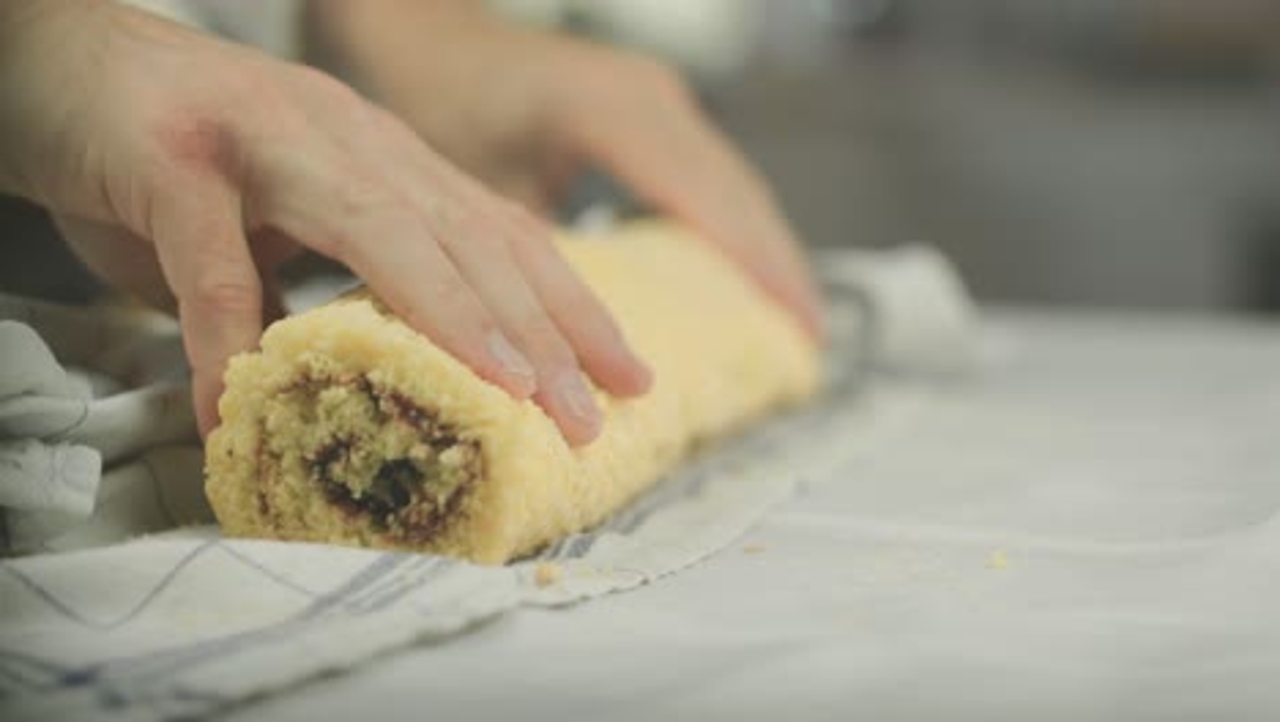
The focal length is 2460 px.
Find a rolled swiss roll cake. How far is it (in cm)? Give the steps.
Location: (474, 441)
Endpoints: (206, 479), (808, 337)
Size in pixels = √((808 - 206)² + (479 - 337)²) = 619 px
Real size ≈ 20.0 cm
Depth = focal length × real size / size in pixels = 2460 × 20.0 / 619 = 79.5 cm
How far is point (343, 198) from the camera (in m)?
0.816
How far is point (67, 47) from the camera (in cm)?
82.6
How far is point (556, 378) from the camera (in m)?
0.826
